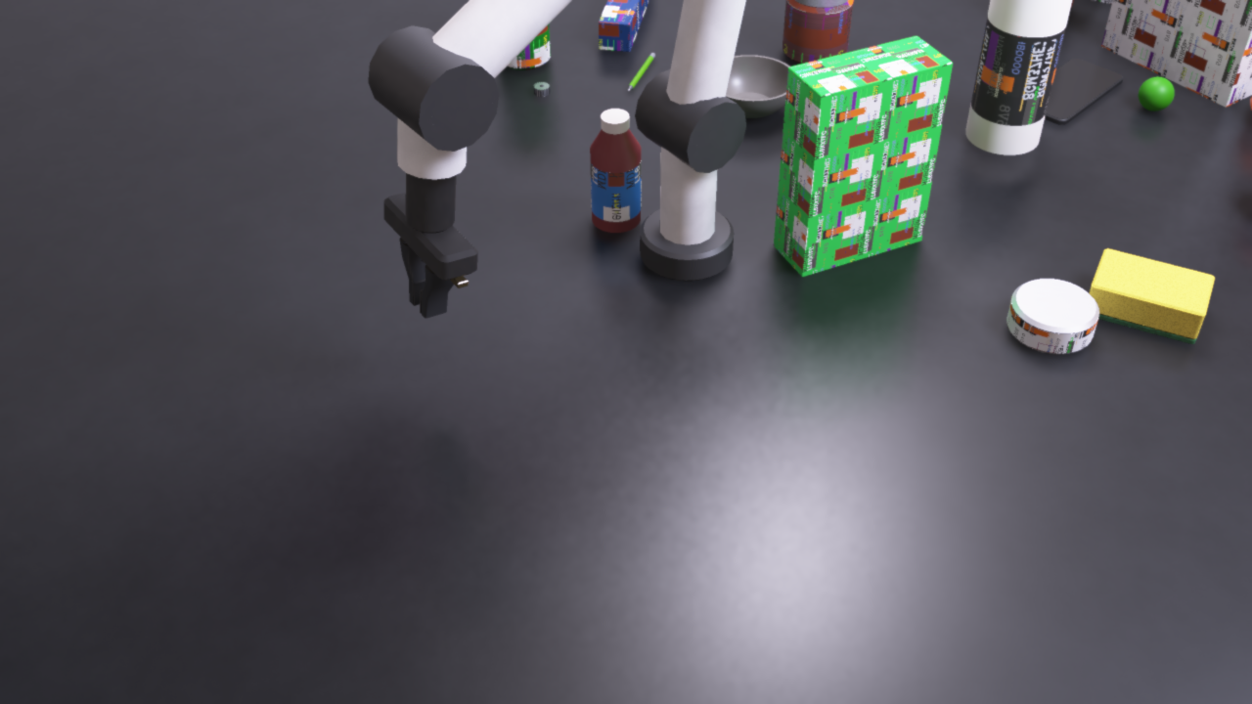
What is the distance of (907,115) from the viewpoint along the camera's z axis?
1324 mm

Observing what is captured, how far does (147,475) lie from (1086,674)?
0.82 meters

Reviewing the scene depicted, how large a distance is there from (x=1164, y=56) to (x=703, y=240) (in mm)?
739

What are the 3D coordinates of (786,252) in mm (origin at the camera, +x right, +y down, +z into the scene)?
(173, -107, 1419)

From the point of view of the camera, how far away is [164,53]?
178.2cm

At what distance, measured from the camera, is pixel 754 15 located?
1857 millimetres

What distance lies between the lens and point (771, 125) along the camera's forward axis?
5.361 feet

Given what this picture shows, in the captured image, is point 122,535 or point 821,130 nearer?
point 122,535

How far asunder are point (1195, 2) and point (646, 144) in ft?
2.33

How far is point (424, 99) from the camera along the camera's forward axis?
104.7 centimetres

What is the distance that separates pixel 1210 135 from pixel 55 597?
4.522 feet

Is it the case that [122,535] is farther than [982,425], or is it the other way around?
[982,425]

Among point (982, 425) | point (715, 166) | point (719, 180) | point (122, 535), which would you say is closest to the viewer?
point (122, 535)

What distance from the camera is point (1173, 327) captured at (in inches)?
51.72

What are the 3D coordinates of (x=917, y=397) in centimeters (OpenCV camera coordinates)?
(27.9, 4.4, 126.1)

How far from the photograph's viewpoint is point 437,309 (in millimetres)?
1220

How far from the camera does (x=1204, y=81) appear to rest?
1.67 m
